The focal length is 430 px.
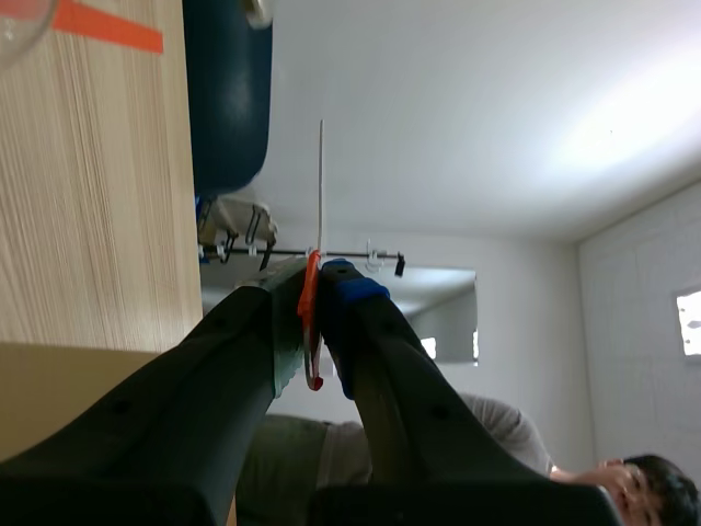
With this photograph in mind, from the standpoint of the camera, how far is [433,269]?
2.528 metres

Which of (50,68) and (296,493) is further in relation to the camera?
(296,493)

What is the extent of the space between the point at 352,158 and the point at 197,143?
126.5 cm

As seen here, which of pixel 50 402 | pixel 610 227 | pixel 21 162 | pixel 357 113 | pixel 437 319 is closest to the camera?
pixel 50 402

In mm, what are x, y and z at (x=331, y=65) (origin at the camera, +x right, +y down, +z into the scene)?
(-77, -573, 1250)

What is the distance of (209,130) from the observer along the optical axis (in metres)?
0.536

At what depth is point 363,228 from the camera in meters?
2.523

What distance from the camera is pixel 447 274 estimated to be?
8.345ft

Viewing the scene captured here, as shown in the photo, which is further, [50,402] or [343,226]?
[343,226]

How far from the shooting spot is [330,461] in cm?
108.5

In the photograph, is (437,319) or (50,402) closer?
(50,402)

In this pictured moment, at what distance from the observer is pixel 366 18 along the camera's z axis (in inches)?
42.70

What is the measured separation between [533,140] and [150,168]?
1495 mm

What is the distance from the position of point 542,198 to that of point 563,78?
2.792 ft

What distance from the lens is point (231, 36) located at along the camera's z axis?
0.531m

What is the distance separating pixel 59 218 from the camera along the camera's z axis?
266mm

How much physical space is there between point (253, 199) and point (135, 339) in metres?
1.861

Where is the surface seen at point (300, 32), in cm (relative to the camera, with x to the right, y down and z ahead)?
(-15.1, -60.7, 113.0)

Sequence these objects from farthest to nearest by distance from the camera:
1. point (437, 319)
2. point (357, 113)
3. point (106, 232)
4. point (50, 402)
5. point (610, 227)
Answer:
point (437, 319) > point (610, 227) > point (357, 113) > point (106, 232) > point (50, 402)

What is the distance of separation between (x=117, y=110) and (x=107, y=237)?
0.326 ft

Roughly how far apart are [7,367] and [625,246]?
2512mm

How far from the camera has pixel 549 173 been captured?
1.802 metres

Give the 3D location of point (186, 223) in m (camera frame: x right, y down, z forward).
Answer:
(-0.197, -0.044, 0.494)
